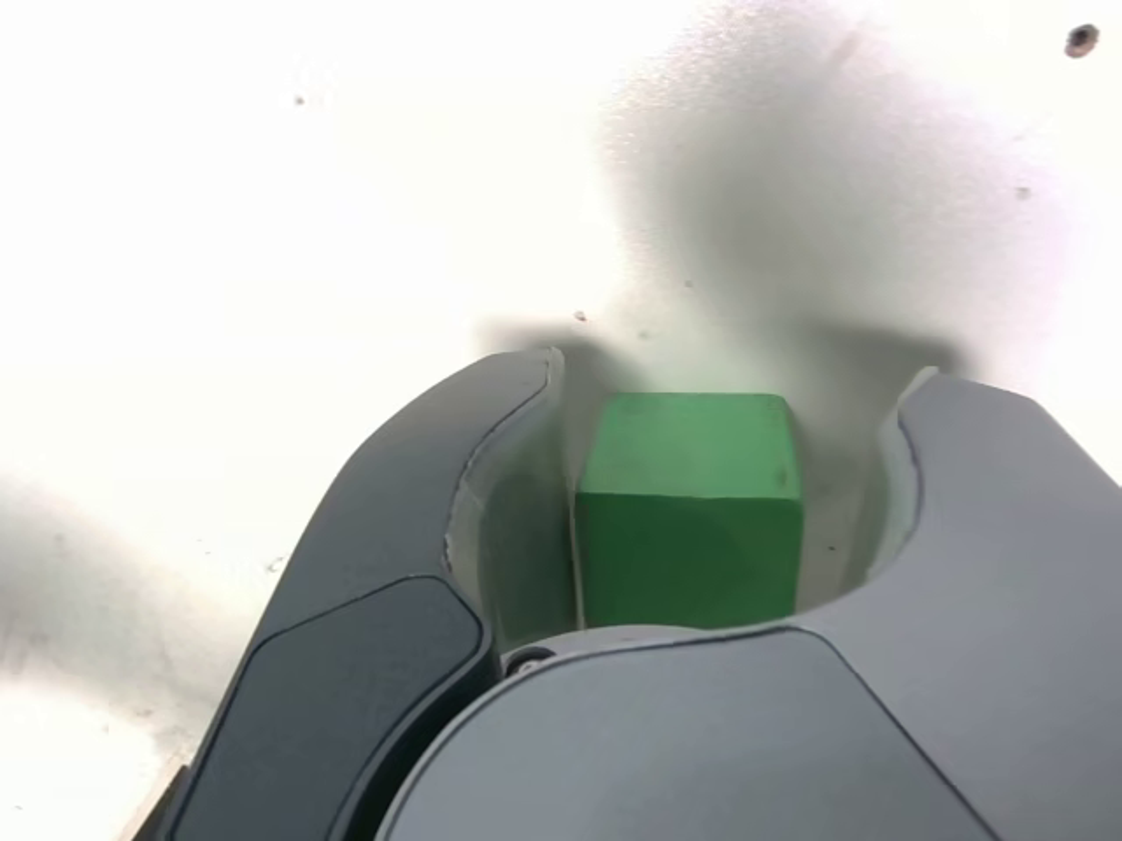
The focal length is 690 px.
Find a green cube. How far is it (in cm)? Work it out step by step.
Location: (688, 507)
Edges: (577, 510), (802, 510)
Size in the image = 802 − 577 = 225 px
Physical size ≈ 3.9 cm
Depth = focal length × physical size / size in the image = 690 × 3.9 / 225 = 12.0 cm
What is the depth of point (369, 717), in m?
0.062
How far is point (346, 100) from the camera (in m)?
0.136
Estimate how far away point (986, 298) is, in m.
0.132
